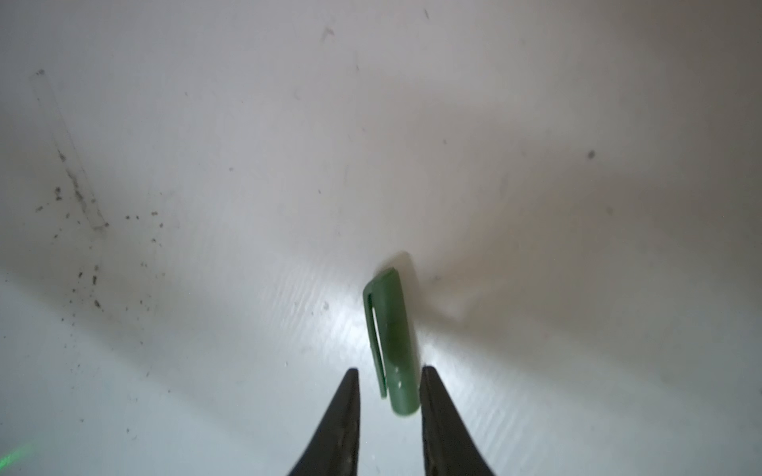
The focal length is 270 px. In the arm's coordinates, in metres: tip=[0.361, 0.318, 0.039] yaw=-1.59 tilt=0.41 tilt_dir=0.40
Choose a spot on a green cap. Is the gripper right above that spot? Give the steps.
Green cap: pixel (392, 329)
Spot straight below the gripper: (395, 351)
Error right in the image ≈ -0.001 m
Error up in the image ≈ 0.009 m
Image right, in the arm's axes = (cos(yaw), sin(yaw)) = (cos(-1.59), sin(-1.59)) = (-0.019, -1.000)
Image up, in the arm's axes = (-sin(yaw), cos(yaw)) = (1.000, -0.019)
Move = error right × image right + error up × image up = -0.001 × (-0.019, -1.000) + 0.009 × (1.000, -0.019) = (0.009, 0.001) m
Goal = tip + move = (0.361, 0.318) + (0.009, 0.001) = (0.370, 0.319) m
Distance to move = √(0.009² + 0.001²) = 0.009 m
Lined up (within 0.02 m)? 0.009 < 0.02, so yes
